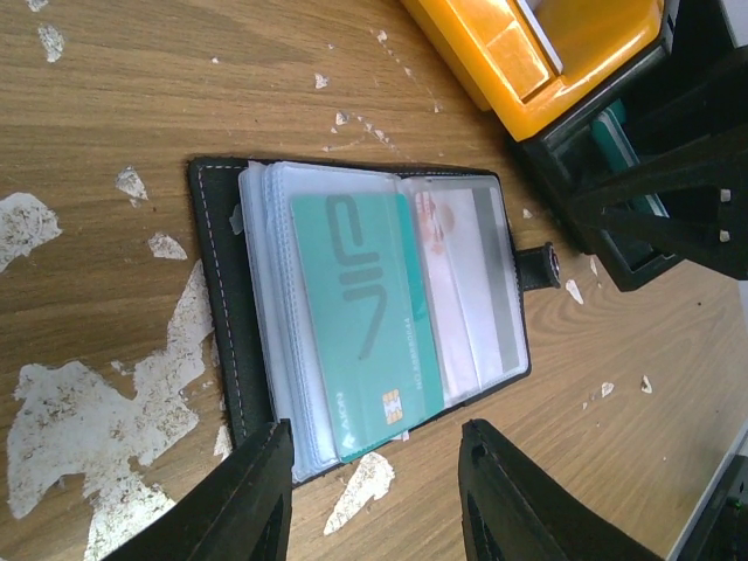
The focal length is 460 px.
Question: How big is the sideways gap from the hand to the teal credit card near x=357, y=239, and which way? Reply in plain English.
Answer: It comes to 0.6 centimetres to the left.

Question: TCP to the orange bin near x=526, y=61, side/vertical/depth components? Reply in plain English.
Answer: About 6.4 centimetres to the right, 7.5 centimetres up and 14.2 centimetres forward.

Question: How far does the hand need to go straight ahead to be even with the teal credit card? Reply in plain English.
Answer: About 7.8 centimetres along the axis.

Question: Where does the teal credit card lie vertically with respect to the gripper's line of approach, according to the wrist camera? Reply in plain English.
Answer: 1.8 centimetres up relative to the gripper axis.

